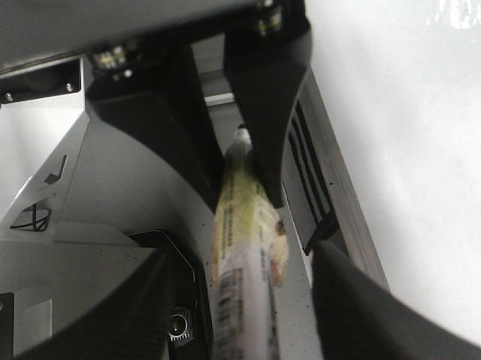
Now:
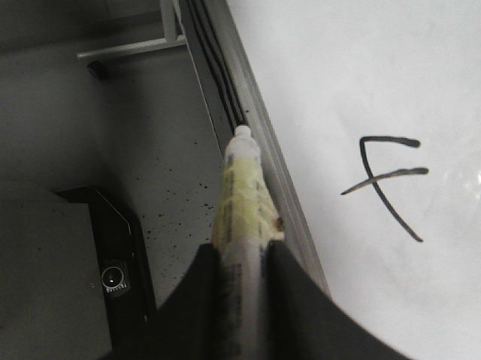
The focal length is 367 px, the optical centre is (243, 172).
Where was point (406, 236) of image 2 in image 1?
out of view
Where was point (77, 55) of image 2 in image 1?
hidden
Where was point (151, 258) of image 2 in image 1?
[213, 307]
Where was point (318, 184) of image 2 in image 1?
[413, 266]
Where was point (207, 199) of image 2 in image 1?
hidden
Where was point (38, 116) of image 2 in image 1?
[119, 163]
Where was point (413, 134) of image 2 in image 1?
out of view
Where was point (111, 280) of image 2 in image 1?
[175, 329]
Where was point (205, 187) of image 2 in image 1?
hidden
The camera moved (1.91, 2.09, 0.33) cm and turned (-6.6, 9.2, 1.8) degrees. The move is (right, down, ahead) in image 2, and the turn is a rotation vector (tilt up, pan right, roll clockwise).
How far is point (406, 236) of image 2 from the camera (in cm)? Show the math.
In image 1: out of view, so can't triangulate
Estimated depth ~ 21.8 cm
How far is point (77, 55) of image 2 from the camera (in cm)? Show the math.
In image 1: hidden, so can't triangulate
Estimated depth ~ 116.6 cm
